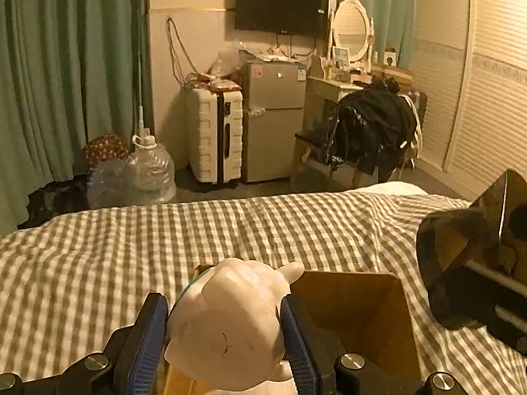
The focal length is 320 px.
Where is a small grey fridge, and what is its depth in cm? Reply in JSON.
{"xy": [273, 85], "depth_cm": 180.3}
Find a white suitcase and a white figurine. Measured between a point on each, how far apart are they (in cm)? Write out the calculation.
White suitcase: at (215, 113), depth ≈ 174.1 cm
White figurine: at (224, 337), depth ≈ 10.5 cm
Difference in the image plane ≈ 65.1 cm
Depth difference = 174.1 − 10.5 = 163.6 cm
Total distance = √(difference in the image plane² + depth difference²) = √(65.1² + 163.6²) = 176.1 cm
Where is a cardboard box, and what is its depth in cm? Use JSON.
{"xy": [365, 309], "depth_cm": 33.0}
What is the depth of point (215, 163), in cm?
192.8
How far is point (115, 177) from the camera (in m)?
1.707
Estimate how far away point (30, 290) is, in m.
0.327
